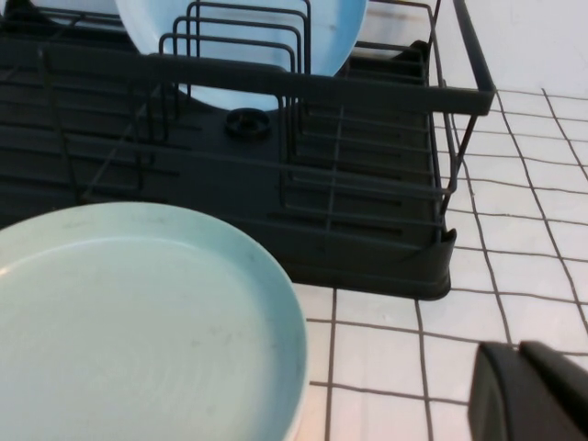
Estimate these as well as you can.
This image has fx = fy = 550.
**Question:** Work out how far pixel 170,336 is from the camera's viewpoint. Report lengths in centimetres. Tell me briefly.
**Answer:** Roughly 26.5 centimeters.

**Question:** Work out how far pixel 567,405 is from the camera's viewpoint. Report lengths in centimetres. Tell me briefly.
**Answer:** Roughly 8.9 centimeters.

**Question:** Work out how far pixel 140,130 is from the camera's viewpoint. Report lengths in centimetres. Tell me briefly.
**Answer:** Roughly 41.8 centimeters.

**Question:** Work out how far pixel 323,106 is from the camera's viewpoint. Report lengths in centimetres. Tell me briefly.
**Answer:** Roughly 46.5 centimeters.

